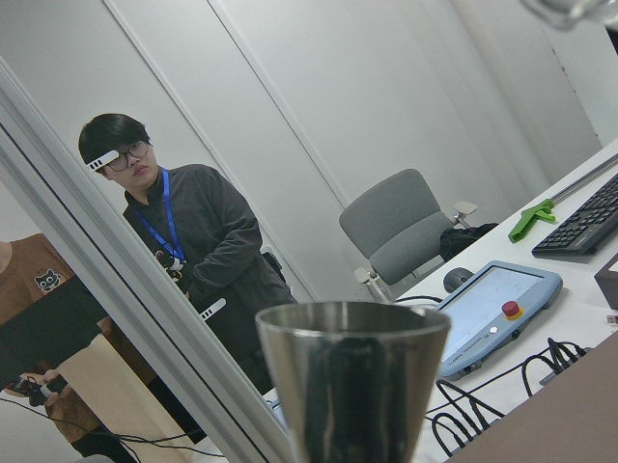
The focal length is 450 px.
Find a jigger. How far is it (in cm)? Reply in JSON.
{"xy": [352, 366], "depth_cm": 21.5}
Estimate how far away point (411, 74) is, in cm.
244.9
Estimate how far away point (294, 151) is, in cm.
236.6
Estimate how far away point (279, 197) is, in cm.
237.4
